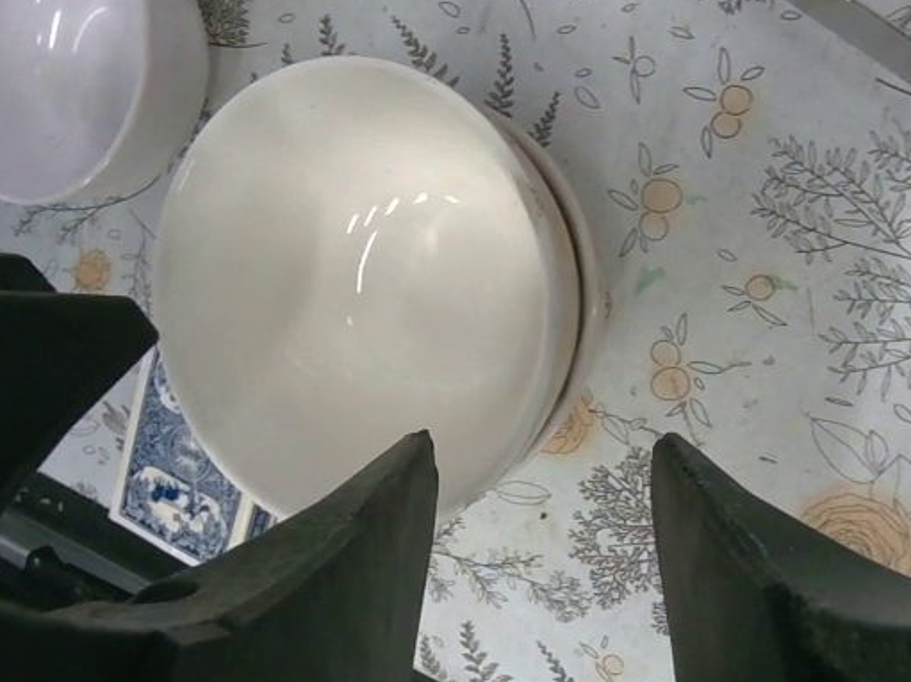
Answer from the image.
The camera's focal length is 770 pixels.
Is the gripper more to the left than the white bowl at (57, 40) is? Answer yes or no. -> no
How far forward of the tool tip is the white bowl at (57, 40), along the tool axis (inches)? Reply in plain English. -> About 8.2 inches.
